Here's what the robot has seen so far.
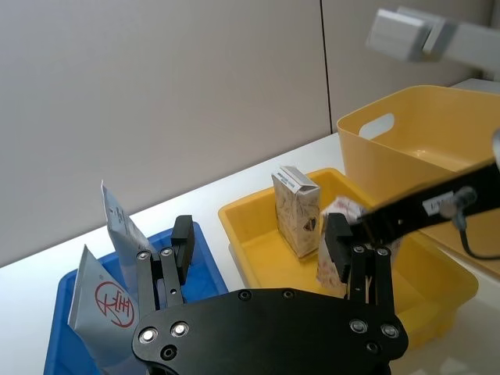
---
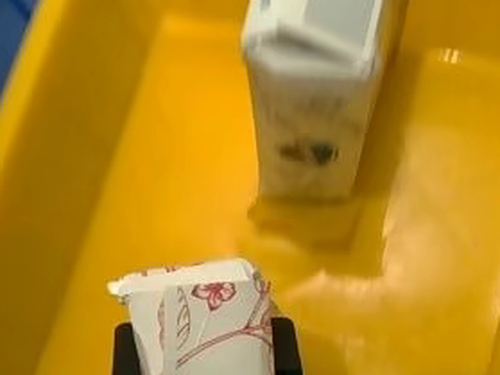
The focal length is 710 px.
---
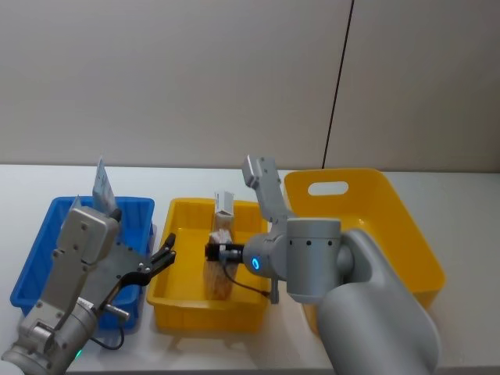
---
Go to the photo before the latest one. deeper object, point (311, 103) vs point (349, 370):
point (349, 370)
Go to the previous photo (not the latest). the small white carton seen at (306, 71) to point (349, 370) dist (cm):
12.0
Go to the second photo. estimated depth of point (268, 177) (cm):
25.2
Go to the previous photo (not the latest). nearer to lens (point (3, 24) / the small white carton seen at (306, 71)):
small white carton seen at (306, 71)
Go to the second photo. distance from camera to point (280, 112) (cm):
19.6
